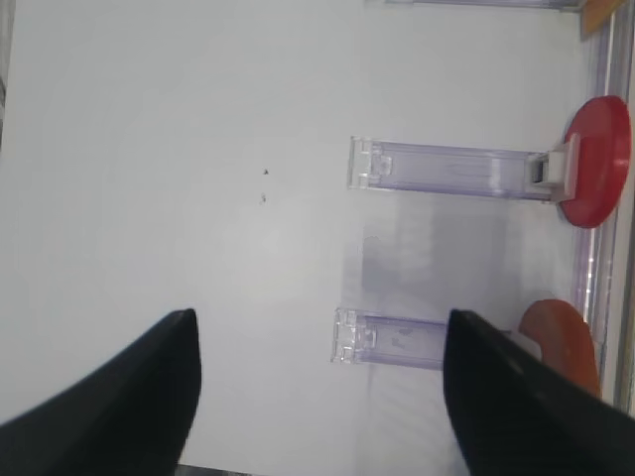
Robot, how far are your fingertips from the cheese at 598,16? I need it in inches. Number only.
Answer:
12.4
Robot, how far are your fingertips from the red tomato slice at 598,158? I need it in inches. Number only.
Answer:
9.2
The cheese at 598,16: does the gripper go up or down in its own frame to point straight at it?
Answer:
up
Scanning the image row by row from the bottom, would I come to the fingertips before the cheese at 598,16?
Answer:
yes
